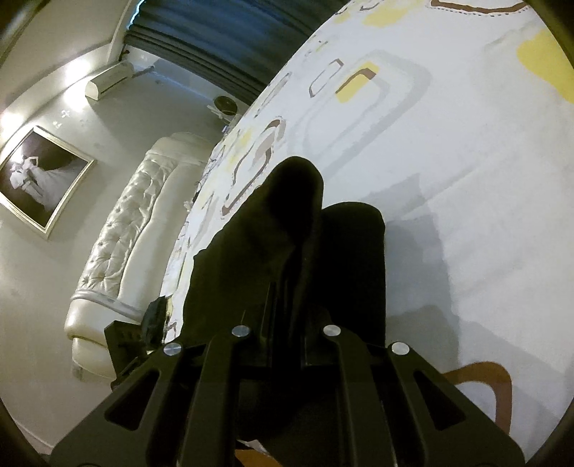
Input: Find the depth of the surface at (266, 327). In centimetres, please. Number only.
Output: 8.0
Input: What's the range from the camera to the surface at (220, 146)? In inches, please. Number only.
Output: 63.8
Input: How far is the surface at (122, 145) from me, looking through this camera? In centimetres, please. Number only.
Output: 159.8
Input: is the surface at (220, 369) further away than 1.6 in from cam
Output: Yes.
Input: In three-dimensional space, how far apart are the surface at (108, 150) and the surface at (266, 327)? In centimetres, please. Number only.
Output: 237.8
